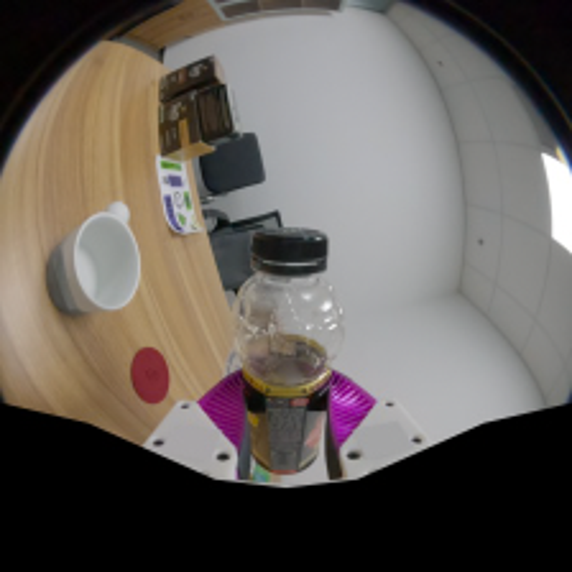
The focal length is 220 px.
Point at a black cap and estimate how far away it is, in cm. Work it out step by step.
Location: (289, 251)
Edges: (254, 251), (325, 251)
Size in pixels = 325 - 254 = 71 px
Physical size ≈ 3.2 cm
Distance = focal length × physical size / size in pixels = 220 × 3.2 / 71 = 9.9 cm
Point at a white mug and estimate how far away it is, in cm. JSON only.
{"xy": [103, 256], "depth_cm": 18.1}
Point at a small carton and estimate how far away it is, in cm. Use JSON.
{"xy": [177, 197], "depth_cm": 43.3}
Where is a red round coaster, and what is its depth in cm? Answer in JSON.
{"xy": [154, 374], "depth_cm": 28.3}
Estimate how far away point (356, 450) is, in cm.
6.1
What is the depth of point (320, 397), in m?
0.107
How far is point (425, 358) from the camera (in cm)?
127.3
